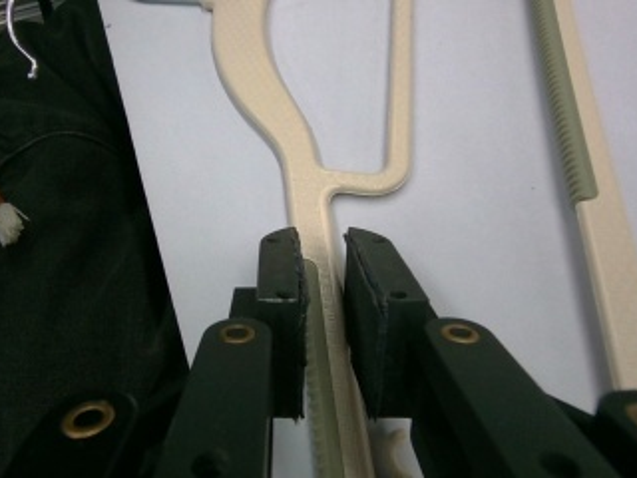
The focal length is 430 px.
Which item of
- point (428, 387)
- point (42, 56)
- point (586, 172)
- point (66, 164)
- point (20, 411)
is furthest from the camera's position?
point (42, 56)

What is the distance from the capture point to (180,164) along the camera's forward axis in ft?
0.414

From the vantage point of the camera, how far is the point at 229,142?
131mm

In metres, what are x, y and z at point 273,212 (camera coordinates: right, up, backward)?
(-0.011, 0.007, -0.105)

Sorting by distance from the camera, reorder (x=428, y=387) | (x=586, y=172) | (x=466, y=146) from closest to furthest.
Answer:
1. (x=428, y=387)
2. (x=586, y=172)
3. (x=466, y=146)

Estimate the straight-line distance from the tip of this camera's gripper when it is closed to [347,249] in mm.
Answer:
18

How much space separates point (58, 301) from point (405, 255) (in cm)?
16.9

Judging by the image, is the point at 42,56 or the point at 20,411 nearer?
the point at 20,411

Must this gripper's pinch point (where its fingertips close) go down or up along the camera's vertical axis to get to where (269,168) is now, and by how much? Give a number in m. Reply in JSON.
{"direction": "up", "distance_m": 0.027}

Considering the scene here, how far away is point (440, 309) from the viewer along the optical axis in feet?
0.322

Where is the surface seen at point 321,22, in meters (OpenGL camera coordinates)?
(0.001, 0.078, -0.157)

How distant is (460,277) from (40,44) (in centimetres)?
30.4

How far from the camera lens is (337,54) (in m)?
0.150

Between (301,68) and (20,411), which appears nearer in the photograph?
(301,68)

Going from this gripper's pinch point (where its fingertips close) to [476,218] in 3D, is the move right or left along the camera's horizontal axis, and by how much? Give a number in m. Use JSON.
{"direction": "right", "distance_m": 0.039}

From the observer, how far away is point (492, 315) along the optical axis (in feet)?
0.324

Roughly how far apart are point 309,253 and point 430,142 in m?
0.057

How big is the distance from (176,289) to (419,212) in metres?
0.061

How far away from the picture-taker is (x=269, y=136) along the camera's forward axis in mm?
130

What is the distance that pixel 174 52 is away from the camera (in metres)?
0.146

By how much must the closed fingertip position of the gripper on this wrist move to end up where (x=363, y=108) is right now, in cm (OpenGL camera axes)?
(1.4, 4.8, -2.7)

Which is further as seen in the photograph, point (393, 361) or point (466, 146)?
point (466, 146)

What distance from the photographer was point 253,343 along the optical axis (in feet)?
0.211

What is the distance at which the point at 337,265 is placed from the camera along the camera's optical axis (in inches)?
3.87

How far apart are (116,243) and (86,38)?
153 mm

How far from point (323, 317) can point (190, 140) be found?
0.073 m

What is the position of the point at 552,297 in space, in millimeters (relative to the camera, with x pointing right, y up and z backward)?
(53, -13, -102)
